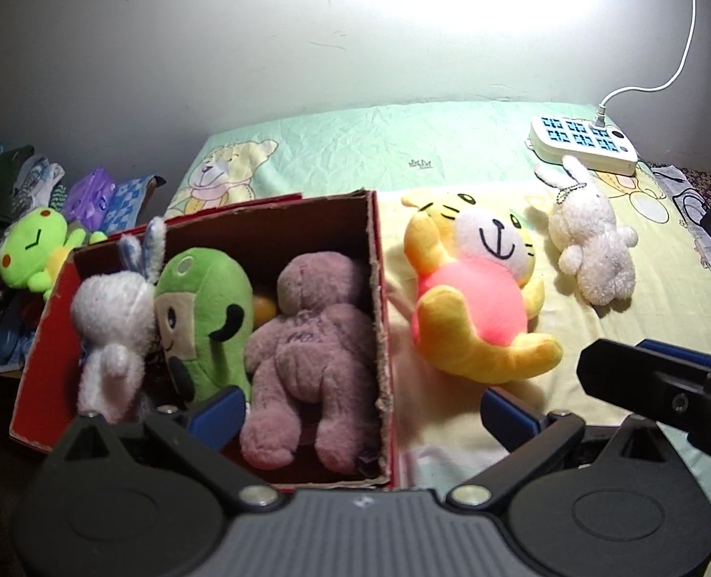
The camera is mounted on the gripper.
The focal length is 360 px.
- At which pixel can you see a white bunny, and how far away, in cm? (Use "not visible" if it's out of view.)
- (107, 318), 21 centimeters
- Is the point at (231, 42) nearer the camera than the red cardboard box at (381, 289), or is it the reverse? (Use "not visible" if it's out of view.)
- The red cardboard box at (381, 289).
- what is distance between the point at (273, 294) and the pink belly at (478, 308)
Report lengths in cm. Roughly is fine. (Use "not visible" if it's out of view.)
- ~17 centimeters.
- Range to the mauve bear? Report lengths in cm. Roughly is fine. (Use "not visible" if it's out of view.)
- ~22 centimeters.
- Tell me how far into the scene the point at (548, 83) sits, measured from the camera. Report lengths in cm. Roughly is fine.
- ~53 centimeters.
